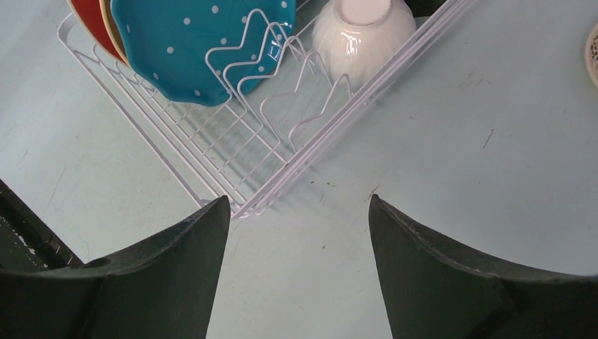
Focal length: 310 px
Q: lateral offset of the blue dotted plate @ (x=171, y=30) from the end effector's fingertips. For the blue dotted plate: 12.5 cm left.
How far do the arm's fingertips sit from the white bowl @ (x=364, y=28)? About 21.8 cm from the white bowl @ (x=364, y=28).
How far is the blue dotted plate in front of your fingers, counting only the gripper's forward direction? About 21.0 cm.
